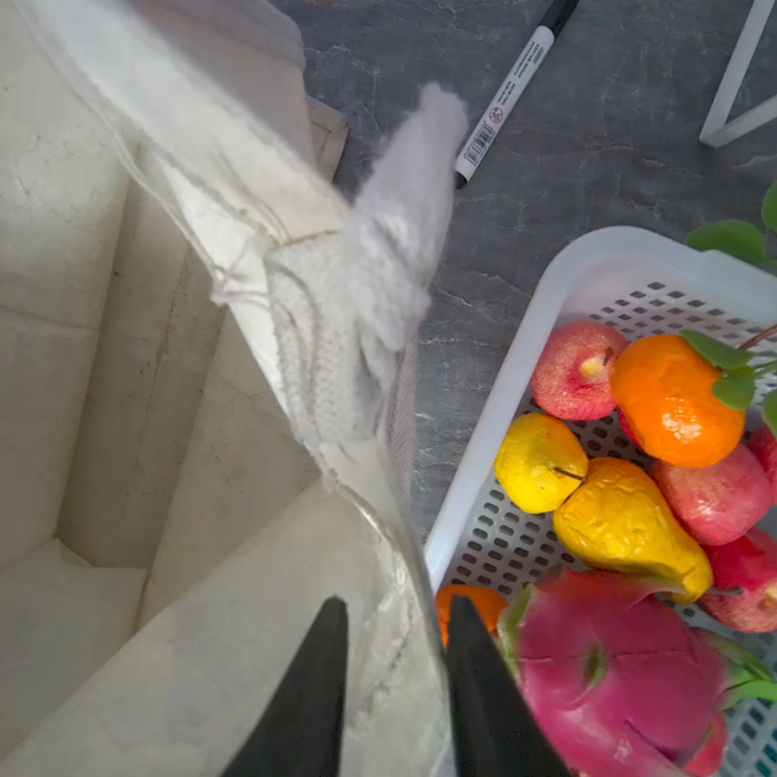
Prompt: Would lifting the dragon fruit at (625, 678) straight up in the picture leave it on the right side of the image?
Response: yes

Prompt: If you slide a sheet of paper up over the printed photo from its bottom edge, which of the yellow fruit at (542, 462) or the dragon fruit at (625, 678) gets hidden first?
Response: the dragon fruit

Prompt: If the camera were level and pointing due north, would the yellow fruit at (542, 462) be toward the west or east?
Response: east

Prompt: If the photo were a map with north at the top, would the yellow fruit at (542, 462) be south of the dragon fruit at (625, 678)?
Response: no

